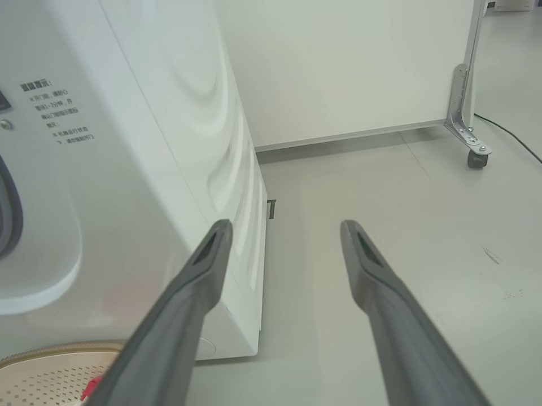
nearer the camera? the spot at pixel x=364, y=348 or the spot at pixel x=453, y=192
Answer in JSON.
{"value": "spot at pixel x=364, y=348"}
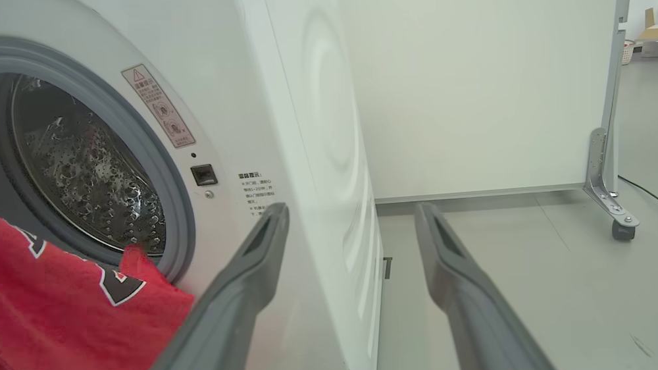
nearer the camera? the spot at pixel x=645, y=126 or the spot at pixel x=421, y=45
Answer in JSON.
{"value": "spot at pixel x=421, y=45"}
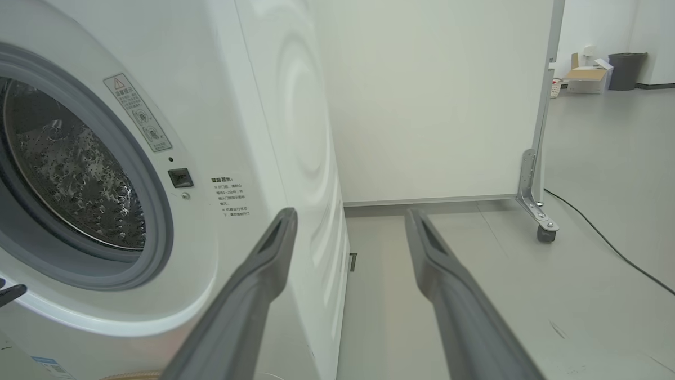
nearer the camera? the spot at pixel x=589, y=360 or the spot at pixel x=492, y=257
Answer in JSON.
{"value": "spot at pixel x=589, y=360"}
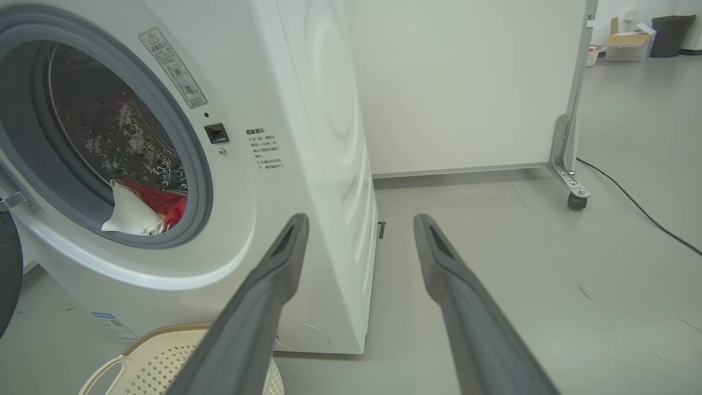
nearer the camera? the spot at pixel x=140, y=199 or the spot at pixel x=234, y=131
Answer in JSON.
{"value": "spot at pixel x=234, y=131"}
